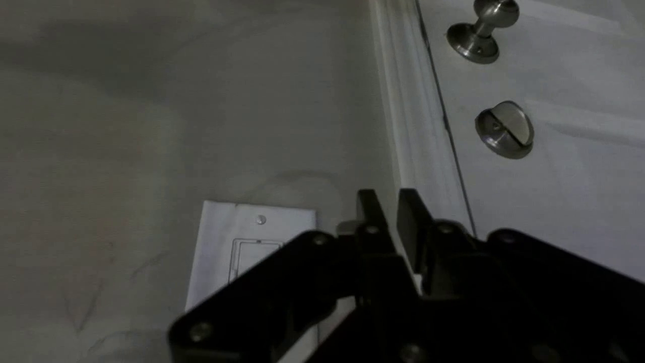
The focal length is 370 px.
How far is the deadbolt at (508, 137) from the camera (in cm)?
38.3
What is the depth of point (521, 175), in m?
0.37
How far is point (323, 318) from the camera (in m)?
0.12
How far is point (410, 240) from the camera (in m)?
0.15
